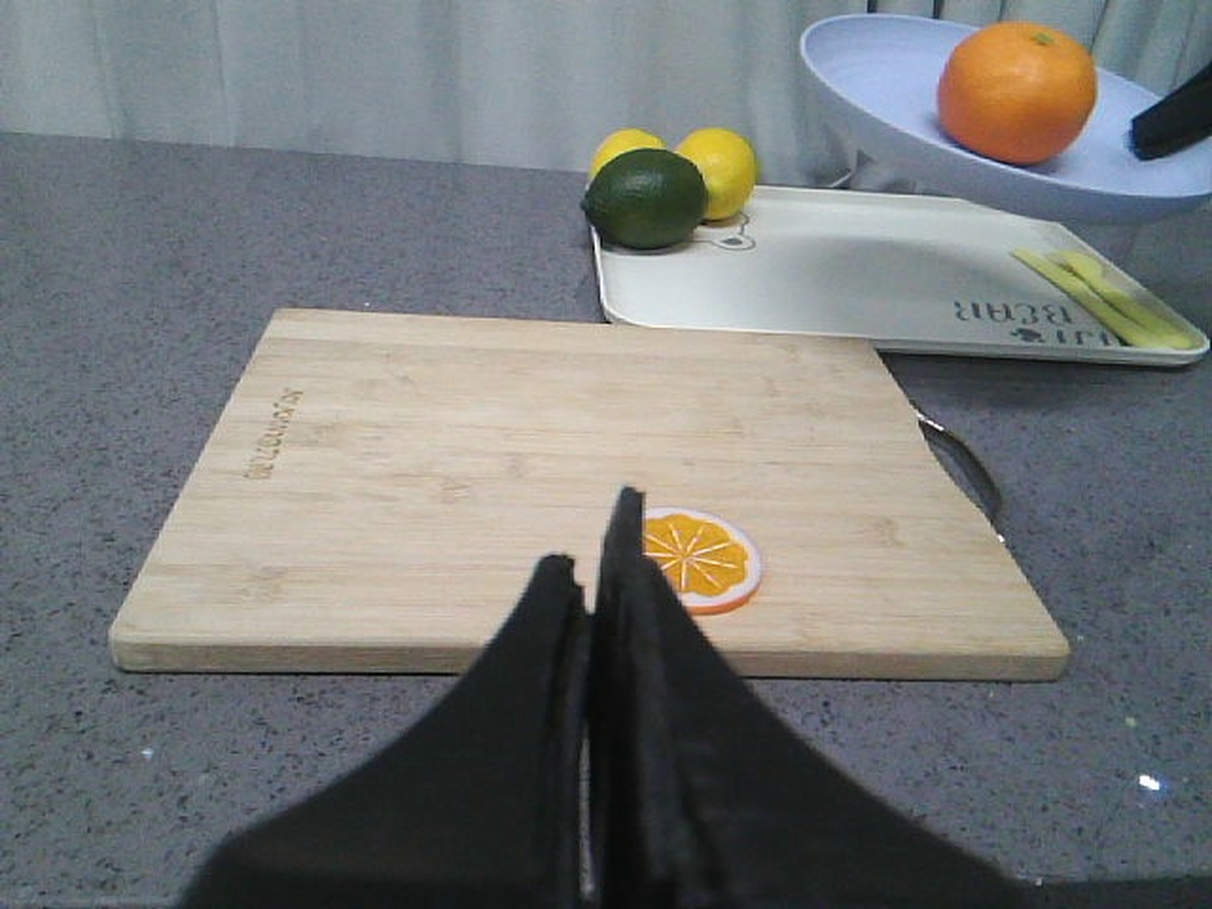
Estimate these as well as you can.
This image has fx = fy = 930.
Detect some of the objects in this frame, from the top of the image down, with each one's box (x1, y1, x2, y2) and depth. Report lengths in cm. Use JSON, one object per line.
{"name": "orange fruit", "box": [937, 21, 1098, 165], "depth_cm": 44.9}
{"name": "yellow lemon", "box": [676, 127, 759, 220], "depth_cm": 67.9}
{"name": "yellow lemon", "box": [589, 127, 667, 178], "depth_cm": 69.7}
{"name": "green avocado", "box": [581, 148, 708, 250], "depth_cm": 61.7}
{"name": "white tray", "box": [593, 186, 1208, 365], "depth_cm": 65.8}
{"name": "wooden cutting board", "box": [110, 311, 1068, 680], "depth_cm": 37.3}
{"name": "orange fruit", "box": [644, 508, 761, 615], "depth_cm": 34.7}

